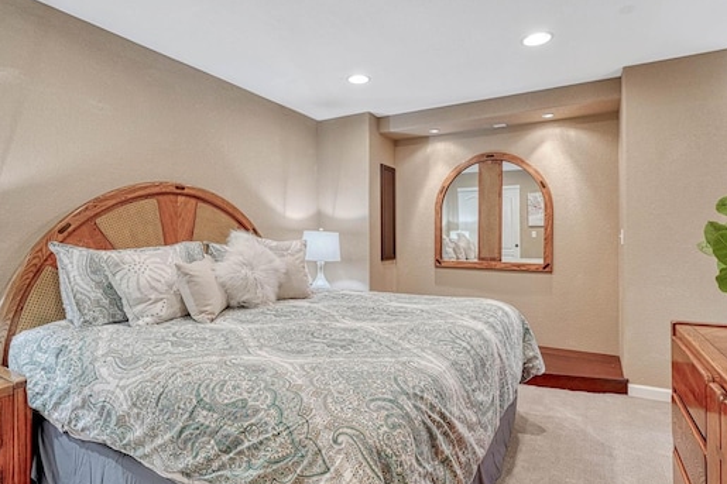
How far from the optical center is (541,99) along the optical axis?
12.6 feet

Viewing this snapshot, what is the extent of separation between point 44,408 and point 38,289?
722 millimetres

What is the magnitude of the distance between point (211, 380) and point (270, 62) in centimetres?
258

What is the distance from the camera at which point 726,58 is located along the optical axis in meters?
3.02

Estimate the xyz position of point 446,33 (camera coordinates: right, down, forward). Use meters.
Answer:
(0.54, -1.34, 2.77)

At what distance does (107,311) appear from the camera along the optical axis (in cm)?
219

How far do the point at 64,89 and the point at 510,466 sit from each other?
331 centimetres

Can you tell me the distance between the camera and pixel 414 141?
194 inches

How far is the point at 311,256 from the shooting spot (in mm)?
3972

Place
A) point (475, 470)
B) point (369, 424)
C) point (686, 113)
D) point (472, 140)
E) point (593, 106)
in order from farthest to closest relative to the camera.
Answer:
1. point (472, 140)
2. point (593, 106)
3. point (686, 113)
4. point (475, 470)
5. point (369, 424)

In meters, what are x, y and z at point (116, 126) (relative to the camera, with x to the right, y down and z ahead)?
(-1.59, -0.74, 2.73)

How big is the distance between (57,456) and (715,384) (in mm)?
2545

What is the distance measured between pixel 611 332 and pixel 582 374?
841 mm

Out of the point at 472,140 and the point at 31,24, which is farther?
the point at 472,140

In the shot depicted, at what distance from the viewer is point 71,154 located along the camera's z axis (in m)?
2.49

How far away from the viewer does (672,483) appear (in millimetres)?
2055

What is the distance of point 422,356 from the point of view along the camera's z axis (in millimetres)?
1511

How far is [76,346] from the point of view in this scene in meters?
1.80

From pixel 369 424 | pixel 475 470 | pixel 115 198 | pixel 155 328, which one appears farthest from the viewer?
pixel 115 198

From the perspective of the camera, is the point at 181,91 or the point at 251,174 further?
the point at 251,174

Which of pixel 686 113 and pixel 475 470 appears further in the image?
pixel 686 113

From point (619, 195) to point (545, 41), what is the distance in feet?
5.63

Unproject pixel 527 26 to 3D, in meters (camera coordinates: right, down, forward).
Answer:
(1.02, -1.35, 2.70)
